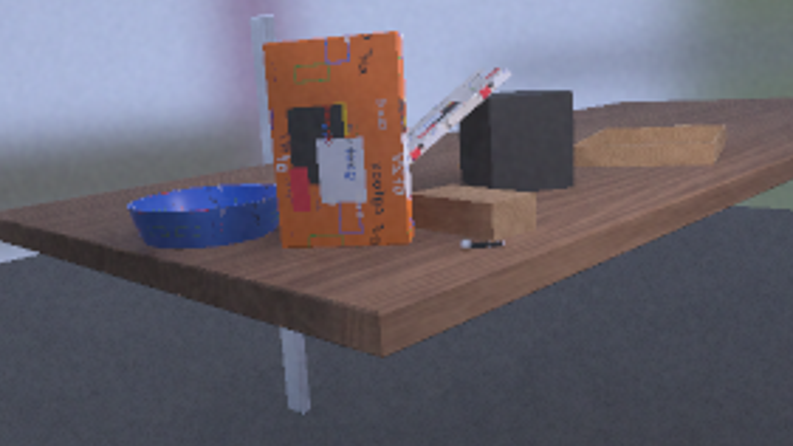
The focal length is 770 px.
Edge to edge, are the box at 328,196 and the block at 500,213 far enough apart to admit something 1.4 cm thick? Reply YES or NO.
YES
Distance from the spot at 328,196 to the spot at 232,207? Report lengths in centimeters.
roughly 9.1 cm
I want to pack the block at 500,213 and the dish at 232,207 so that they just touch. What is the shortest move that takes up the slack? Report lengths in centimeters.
roughly 11.8 cm
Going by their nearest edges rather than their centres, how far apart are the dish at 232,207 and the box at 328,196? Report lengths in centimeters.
roughly 2.7 cm
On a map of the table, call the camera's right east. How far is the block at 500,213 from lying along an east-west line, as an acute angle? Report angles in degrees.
roughly 49°
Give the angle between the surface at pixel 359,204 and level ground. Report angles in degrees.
roughly 90°
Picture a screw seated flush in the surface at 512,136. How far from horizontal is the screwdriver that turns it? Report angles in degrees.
roughly 0°
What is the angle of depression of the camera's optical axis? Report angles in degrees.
roughly 11°
